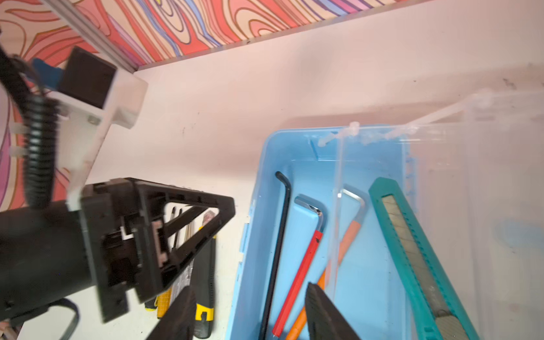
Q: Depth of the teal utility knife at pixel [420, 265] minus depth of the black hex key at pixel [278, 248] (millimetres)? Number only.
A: -119
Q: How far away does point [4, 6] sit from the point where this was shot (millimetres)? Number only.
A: 428
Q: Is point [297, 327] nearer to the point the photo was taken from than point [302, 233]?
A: yes
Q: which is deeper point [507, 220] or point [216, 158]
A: point [216, 158]
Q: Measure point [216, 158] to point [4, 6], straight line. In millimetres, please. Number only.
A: 596
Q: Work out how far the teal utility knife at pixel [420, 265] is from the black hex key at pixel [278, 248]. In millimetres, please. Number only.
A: 162
